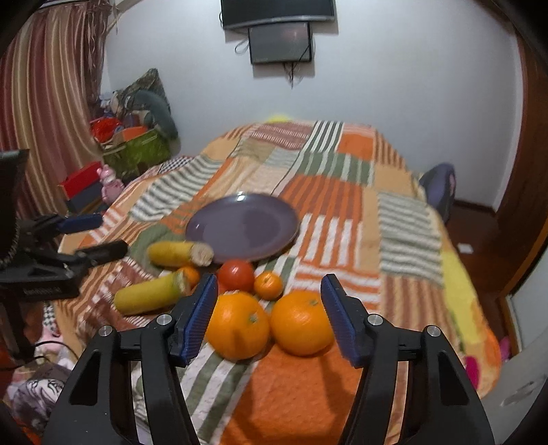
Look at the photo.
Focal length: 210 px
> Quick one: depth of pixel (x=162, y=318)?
Around 0.072 m.
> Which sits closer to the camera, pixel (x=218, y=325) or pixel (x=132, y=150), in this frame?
Pixel (x=218, y=325).
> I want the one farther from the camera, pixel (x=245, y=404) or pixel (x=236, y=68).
Pixel (x=236, y=68).
